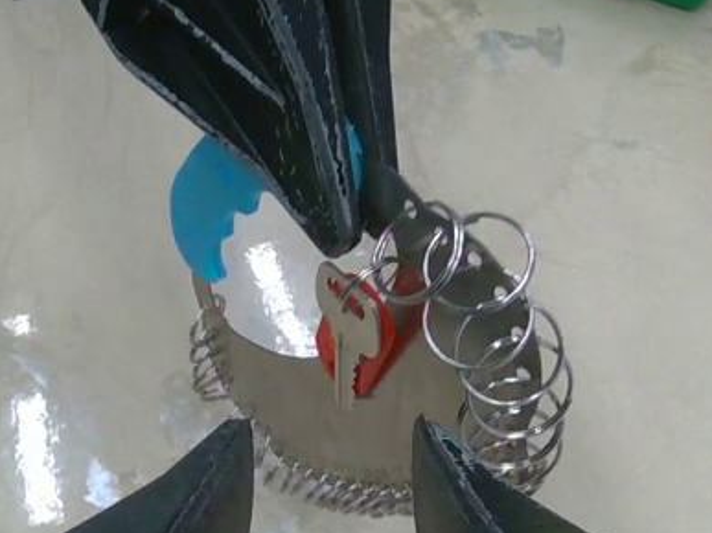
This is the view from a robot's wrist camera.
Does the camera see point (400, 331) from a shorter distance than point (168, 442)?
Yes
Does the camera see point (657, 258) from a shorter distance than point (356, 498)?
No
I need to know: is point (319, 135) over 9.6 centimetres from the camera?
Yes
